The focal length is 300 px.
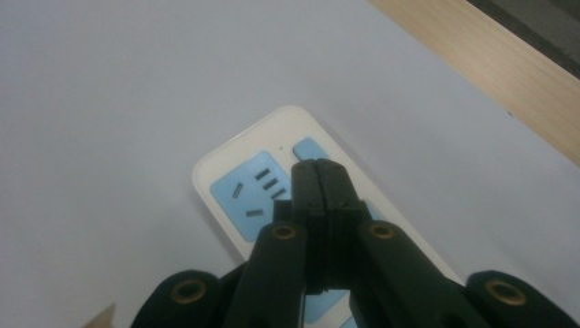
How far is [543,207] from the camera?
183 millimetres

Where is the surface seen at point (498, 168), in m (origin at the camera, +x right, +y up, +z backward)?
(0.135, -0.003, -0.191)

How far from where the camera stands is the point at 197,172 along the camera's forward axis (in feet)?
0.482

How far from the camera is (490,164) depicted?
0.192 m

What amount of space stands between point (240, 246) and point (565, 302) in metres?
0.181

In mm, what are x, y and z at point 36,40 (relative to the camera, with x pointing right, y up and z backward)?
(-174, 85, -203)

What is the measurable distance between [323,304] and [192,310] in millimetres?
89

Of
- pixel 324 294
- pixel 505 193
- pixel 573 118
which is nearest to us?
pixel 324 294

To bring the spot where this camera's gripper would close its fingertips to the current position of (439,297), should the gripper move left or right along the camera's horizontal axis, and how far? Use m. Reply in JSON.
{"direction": "right", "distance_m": 0.017}

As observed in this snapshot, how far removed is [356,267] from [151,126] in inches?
6.28

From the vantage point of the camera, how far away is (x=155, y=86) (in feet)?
0.644

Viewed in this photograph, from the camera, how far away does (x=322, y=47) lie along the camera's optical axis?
0.218 meters

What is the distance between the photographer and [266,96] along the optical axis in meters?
0.199

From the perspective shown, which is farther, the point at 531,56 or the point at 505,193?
the point at 531,56

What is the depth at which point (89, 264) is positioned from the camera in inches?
6.11

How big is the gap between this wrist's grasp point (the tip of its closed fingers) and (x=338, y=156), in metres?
0.046

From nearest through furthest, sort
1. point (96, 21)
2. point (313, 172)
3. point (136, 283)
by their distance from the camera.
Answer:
point (313, 172) → point (136, 283) → point (96, 21)

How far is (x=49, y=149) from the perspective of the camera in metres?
0.176

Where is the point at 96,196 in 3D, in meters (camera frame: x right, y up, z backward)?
(-0.110, -0.018, -0.168)

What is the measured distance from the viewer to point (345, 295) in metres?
0.129

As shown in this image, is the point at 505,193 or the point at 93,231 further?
the point at 505,193

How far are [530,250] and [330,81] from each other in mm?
160

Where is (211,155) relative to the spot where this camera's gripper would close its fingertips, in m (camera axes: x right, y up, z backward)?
(-0.049, 0.011, -0.039)

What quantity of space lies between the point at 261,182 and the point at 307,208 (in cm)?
6.7

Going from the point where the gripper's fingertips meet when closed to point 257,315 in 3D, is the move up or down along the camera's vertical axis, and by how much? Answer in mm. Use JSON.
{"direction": "down", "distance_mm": 18}

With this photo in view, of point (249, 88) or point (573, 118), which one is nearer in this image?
point (249, 88)

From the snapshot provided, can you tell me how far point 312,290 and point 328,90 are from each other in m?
0.150
